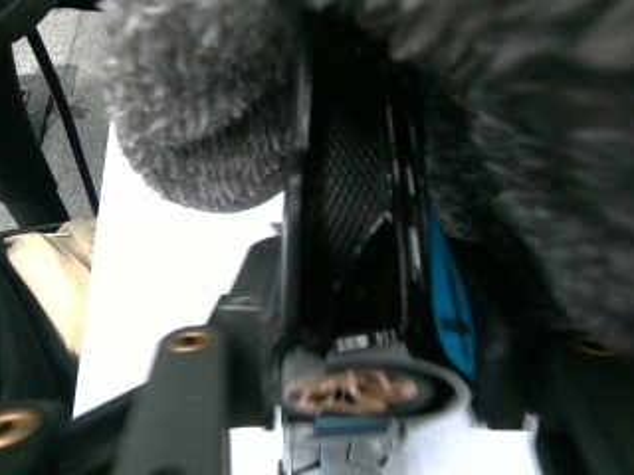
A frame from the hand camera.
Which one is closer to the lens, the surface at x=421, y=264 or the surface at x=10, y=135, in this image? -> The surface at x=421, y=264.
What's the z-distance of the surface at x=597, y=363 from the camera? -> 2.5 in.
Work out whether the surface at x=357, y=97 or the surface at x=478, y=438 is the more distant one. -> The surface at x=478, y=438.
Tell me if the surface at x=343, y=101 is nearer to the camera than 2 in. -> No.
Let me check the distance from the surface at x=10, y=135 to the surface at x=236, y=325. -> 16.9 in.
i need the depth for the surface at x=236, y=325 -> 2.9 in.
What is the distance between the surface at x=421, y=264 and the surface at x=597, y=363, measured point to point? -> 1.2 in.
